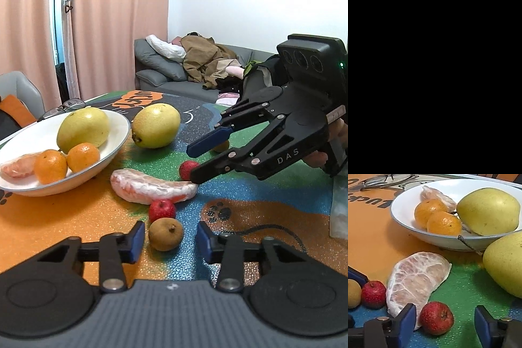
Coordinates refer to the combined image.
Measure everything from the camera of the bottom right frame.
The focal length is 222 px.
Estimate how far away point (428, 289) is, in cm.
19.9
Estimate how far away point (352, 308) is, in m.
0.190
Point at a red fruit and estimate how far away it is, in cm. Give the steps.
Pixel: (436, 317)
Edge pixels: (428, 302), (444, 334)
Apparent span = sqrt((444 - 428)^2 + (334 - 302)^2) = 36 px
Actual span ≈ 2.7 cm
Distance = focal length * actual span / apparent span = 222 * 2.7 / 36 = 16.7 cm
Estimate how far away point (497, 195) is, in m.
0.244
